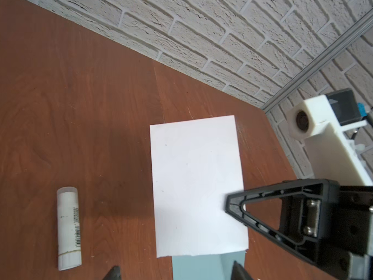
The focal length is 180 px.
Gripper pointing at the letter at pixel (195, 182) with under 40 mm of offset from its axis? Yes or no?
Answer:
Yes.
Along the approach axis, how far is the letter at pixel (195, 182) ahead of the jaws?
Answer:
Roughly 8.7 cm ahead of the tips.
